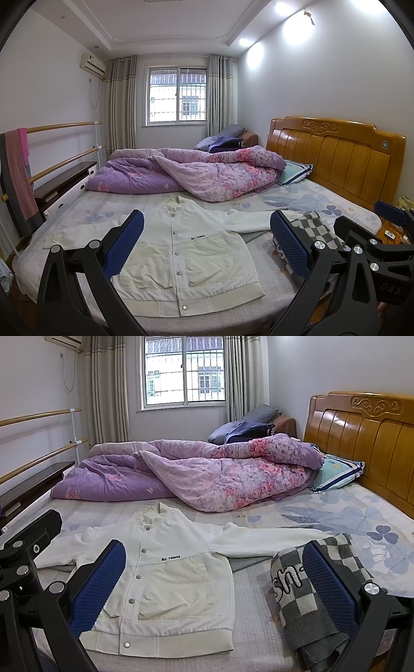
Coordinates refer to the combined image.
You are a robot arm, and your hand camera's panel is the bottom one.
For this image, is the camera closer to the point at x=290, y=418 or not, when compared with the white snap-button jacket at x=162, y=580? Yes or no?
No
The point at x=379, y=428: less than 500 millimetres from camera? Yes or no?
No
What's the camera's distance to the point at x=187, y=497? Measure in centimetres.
Approx. 109.0 centimetres
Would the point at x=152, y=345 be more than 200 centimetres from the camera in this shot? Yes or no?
Yes
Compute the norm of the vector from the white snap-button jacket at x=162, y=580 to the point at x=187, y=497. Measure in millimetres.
Approx. 535 millimetres
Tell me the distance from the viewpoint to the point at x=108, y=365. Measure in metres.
Approx. 2.699 metres
